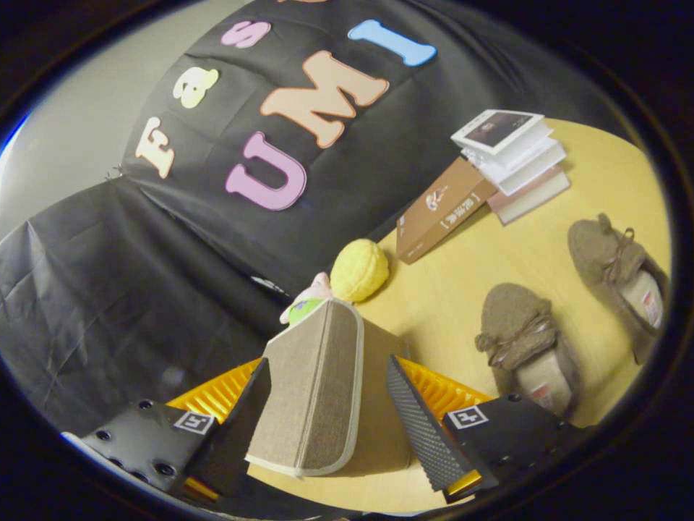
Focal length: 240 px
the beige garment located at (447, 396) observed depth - No beige garment in this image
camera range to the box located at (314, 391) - 18.7 cm
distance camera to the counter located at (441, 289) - 41.0 cm
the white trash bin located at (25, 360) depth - White trash bin not found
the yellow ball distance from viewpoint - 53.6 cm
